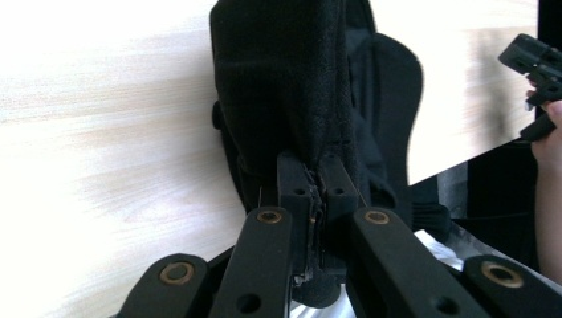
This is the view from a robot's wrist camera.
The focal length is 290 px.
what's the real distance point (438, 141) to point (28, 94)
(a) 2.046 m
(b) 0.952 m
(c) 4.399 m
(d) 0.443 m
(d) 0.443 m
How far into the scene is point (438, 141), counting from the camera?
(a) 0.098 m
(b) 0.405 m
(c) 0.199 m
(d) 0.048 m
(b) 0.405 m
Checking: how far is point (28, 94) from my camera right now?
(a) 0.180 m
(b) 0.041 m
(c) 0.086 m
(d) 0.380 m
(a) 0.180 m
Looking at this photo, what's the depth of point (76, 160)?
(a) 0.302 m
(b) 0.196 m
(b) 0.196 m
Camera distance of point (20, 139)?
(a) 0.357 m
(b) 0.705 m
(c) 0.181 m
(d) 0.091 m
(c) 0.181 m
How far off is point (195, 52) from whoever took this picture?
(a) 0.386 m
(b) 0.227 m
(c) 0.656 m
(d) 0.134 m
(b) 0.227 m
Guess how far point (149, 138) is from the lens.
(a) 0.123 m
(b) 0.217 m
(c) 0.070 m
(b) 0.217 m
